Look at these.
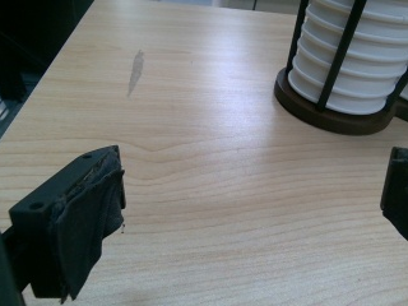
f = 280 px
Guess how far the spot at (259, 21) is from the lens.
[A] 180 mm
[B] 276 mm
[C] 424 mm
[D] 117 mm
[C] 424 mm
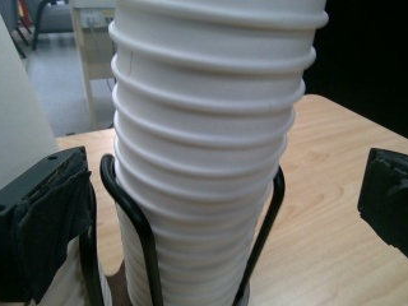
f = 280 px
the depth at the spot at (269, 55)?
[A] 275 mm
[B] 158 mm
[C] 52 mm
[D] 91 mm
[D] 91 mm
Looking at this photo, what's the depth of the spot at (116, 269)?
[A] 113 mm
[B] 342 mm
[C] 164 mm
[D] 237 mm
[D] 237 mm
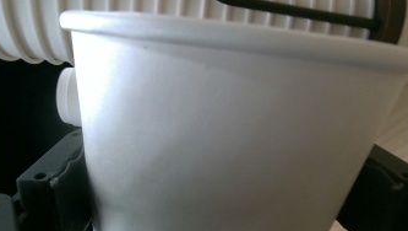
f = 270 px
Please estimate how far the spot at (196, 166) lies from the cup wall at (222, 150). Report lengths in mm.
6 mm
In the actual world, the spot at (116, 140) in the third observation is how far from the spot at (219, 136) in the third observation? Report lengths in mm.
23 mm
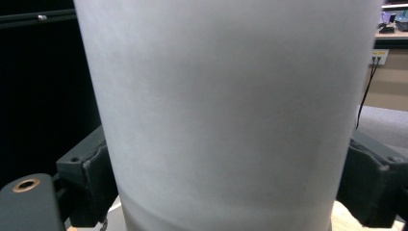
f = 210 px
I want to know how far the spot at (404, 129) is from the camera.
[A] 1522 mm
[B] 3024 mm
[A] 1522 mm
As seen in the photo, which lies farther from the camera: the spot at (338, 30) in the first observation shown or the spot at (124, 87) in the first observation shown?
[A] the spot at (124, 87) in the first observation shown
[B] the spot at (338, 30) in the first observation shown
[A] the spot at (124, 87) in the first observation shown
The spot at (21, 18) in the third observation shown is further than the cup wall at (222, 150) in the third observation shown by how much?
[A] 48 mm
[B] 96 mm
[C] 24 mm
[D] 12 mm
[B] 96 mm
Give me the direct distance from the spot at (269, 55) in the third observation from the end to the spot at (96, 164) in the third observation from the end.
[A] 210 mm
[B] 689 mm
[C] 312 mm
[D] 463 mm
[C] 312 mm
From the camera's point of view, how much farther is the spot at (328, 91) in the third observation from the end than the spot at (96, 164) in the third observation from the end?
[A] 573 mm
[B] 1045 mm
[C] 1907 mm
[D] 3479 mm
[B] 1045 mm
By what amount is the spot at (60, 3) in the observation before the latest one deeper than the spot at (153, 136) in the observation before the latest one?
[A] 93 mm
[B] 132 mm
[A] 93 mm
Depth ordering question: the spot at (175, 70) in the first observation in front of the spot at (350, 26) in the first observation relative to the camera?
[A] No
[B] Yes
[A] No
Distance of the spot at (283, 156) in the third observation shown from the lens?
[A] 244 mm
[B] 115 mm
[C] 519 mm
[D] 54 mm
[D] 54 mm
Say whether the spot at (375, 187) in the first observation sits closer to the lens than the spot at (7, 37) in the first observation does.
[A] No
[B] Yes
[B] Yes
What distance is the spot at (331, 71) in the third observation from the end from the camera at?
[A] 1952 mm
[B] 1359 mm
[B] 1359 mm
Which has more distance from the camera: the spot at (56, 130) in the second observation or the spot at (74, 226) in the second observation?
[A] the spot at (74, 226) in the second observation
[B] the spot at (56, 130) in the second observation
[B] the spot at (56, 130) in the second observation
